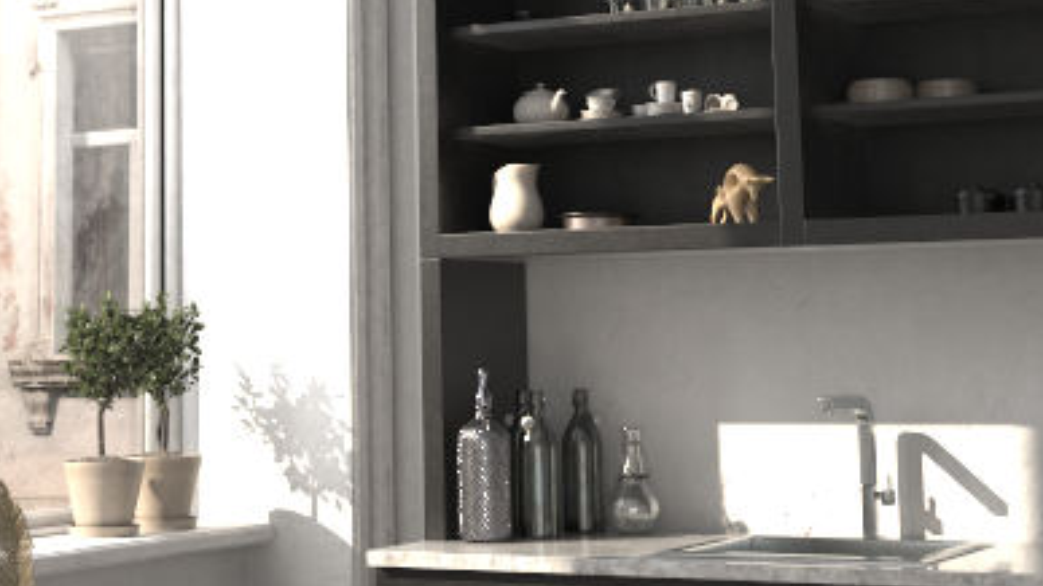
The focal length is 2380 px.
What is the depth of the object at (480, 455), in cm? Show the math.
Edges: (485, 370), (484, 542)
Actual size ≈ 35.5 cm
Apparent size = √((485 − 484)² + (542 − 370)²) = 172 px
Depth = focal length × actual size / apparent size = 2380 × 35.5 / 172 = 491.2 cm
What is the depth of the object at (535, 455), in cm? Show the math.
Edges: (534, 390), (540, 539)
Actual size ≈ 31.1 cm
Apparent size = √((540 − 534)² + (539 − 390)²) = 149 px
Depth = focal length × actual size / apparent size = 2380 × 31.1 / 149 = 496.8 cm
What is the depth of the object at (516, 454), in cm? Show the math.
Edges: (518, 389), (517, 538)
Actual size ≈ 31.9 cm
Apparent size = √((518 − 517)² + (538 − 389)²) = 149 px
Depth = focal length × actual size / apparent size = 2380 × 31.9 / 149 = 509.5 cm
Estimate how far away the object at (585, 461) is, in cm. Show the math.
Edges: (577, 387), (585, 535)
Actual size ≈ 31.7 cm
Apparent size = √((585 − 577)² + (535 − 387)²) = 148 px
Depth = focal length × actual size / apparent size = 2380 × 31.7 / 148 = 509.8 cm
